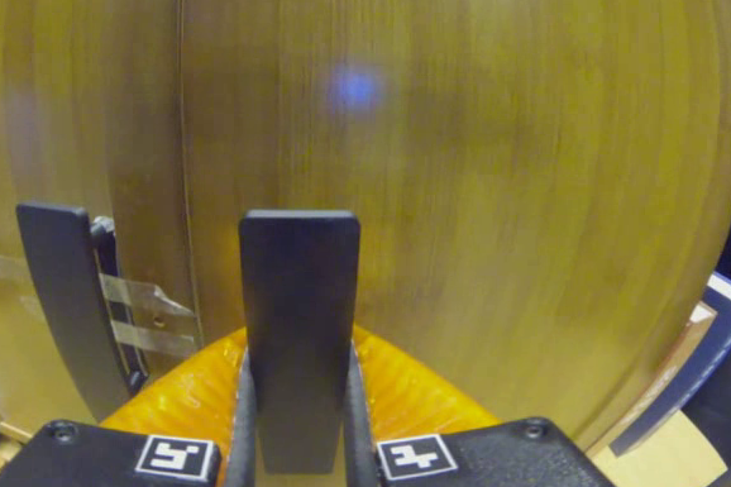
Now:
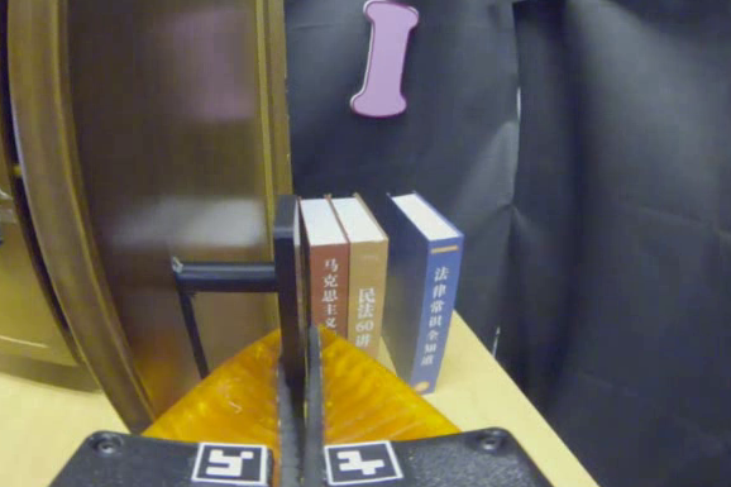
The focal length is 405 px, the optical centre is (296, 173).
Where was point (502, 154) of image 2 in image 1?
hidden
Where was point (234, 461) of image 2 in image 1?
on the gripper
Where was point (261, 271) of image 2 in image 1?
moved
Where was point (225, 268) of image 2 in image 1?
moved
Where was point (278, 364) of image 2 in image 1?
on the gripper
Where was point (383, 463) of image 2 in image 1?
on the gripper
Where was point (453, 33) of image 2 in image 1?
hidden
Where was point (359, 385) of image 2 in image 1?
on the gripper
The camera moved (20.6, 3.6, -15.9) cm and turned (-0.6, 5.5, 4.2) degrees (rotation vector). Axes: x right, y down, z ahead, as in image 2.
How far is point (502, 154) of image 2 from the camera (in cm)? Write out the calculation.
Same point in image 1: hidden, so can't triangulate
Depth by eye ≈ 94.8 cm
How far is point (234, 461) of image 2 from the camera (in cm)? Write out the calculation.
Same point in image 1: it moves with the camera, so can't triangulate
Depth by eye ≈ 6.0 cm
